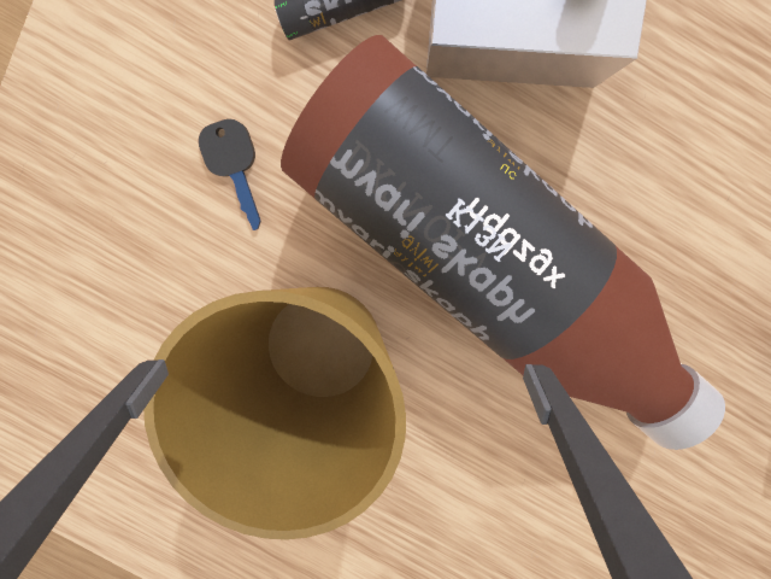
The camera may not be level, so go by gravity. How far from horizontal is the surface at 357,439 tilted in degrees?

81

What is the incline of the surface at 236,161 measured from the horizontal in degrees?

0

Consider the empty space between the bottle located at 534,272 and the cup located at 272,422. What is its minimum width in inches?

0.8

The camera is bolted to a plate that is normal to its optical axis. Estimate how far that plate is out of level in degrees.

10

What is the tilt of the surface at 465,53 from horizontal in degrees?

90

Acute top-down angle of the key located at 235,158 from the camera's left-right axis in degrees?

73

